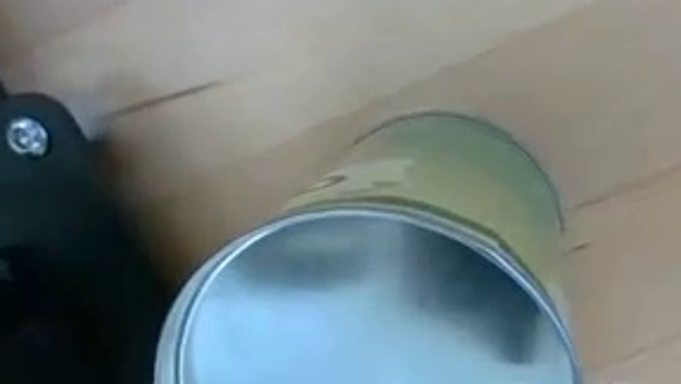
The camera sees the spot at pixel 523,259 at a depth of 0.111 m.
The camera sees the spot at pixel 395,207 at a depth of 0.111 m.
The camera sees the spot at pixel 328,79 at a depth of 0.207 m.
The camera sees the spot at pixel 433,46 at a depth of 0.199 m.
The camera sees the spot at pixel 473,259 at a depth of 0.117 m.
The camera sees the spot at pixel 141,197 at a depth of 0.228 m.
